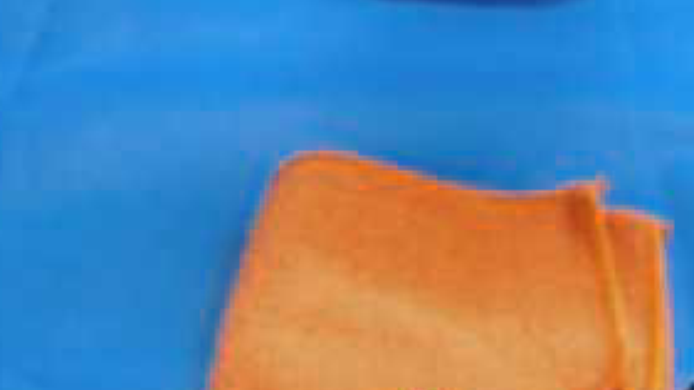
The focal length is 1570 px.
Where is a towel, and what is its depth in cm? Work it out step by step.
Location: (438, 312)
Edges: (223, 313), (670, 313)
Apparent span = 670 - 223 = 447 px
Actual span ≈ 15.4 cm
Distance = focal length × actual span / apparent span = 1570 × 15.4 / 447 = 54.1 cm
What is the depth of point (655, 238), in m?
0.588
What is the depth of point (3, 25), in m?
0.732
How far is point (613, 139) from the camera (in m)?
0.665
